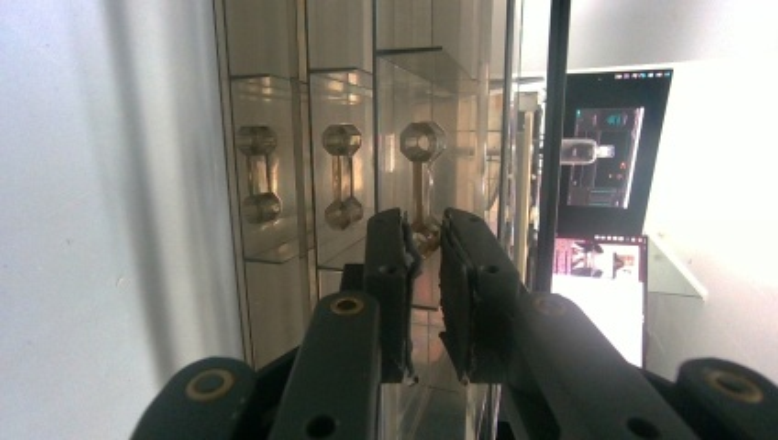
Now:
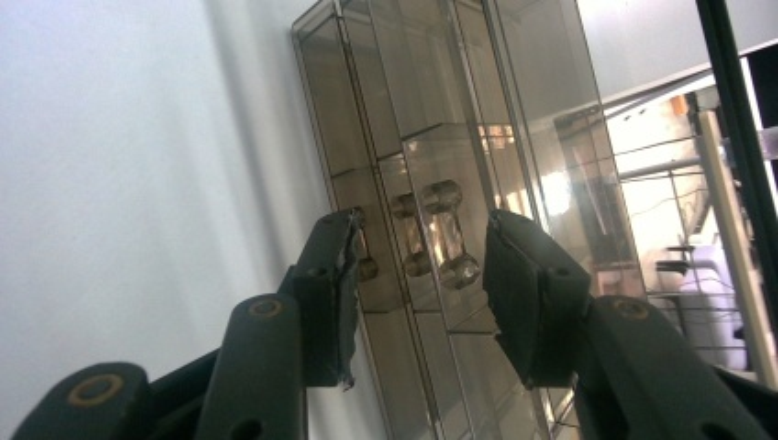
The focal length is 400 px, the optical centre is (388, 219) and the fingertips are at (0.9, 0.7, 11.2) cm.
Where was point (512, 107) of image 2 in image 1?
[511, 54]
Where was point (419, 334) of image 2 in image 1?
[317, 293]
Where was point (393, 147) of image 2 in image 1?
[340, 61]
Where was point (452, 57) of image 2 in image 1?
out of view
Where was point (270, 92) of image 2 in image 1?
out of view
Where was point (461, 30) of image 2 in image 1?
out of view
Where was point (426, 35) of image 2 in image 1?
out of view
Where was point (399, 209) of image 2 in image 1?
[334, 143]
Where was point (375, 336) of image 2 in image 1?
[255, 289]
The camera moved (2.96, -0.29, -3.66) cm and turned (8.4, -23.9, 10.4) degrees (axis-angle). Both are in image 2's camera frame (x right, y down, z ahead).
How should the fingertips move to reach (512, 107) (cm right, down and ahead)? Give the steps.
In image 1: (511, 54)
Lens distortion: small
Corrected for the turn = (511, 54) rotated by (-8.4, 23.9, -10.4) degrees = (682, 51)
Shift in x = 682 - 512 = 170 px
Pixels from centre = 682 - 388 = 294 px
Depth = (focal length * move right - pixels from centre * move ahead) / shift = (400 * 2.96 - 294 * (-3.66)) / 170 = (1184 - (-1076.04)) / 170 = 2260.04 / 170 = 13.3 cm
Right of the camera = (x - centre x) * depth / focal length = (512 - 388) * 13.3 / 400 = 4.1 cm
Down from the camera = (y - centre y) * depth / focal length = (107 - 219) * 13.3 / 400 = -3.7 cm
Offset = (right, down, depth) - fingertips = (4.1, -3.7, 13.3) - (0.9, 0.7, 11.2) = (3.2, -4.4, 2.1) cm
Between the fingers? no
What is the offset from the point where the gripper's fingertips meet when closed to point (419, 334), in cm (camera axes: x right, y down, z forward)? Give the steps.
In image 1: (317, 293)
Lens distortion: small
Corrected for the turn = (317, 293) rotated by (-8.4, 23.9, -10.4) degrees = (508, 355)
Shift in x = 508 - 419 = 89 px
Pixels from centre = 508 - 388 = 120 px
Depth = (focal length * move right - pixels from centre * move ahead) / shift = (400 * 2.96 - 120 * (-3.66)) / 89 = (1184 - (-439.2)) / 89 = 1623.2 / 89 = 18.2 cm
Right of the camera = (x - centre x) * depth / focal length = (419 - 388) * 18.2 / 400 = 1.4 cm
Down from the camera = (y - centre y) * depth / focal length = (334 - 219) * 18.2 / 400 = 5.2 cm
Offset = (right, down, depth) - fingertips = (1.4, 5.2, 18.2) - (0.9, 0.7, 11.2) = (0.5, 4.5, 7.0) cm
Between the fingers? no
